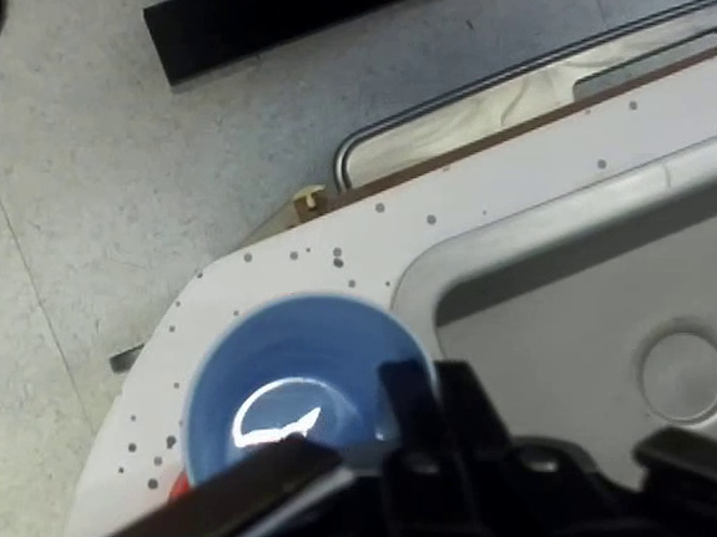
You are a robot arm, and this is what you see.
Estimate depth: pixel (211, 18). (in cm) approx. 84.6 cm
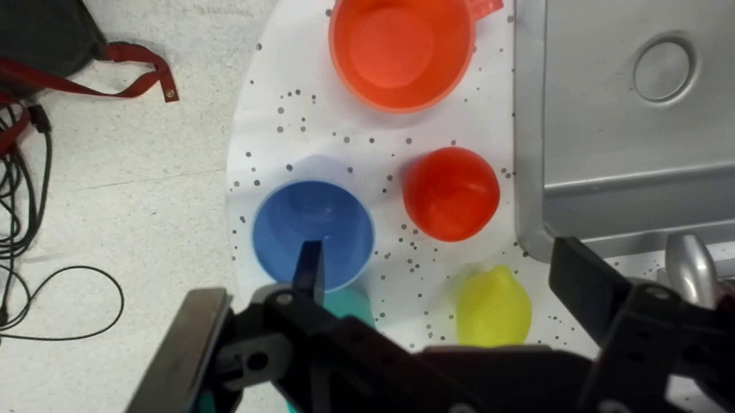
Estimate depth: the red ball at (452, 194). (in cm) approx. 19.3 cm
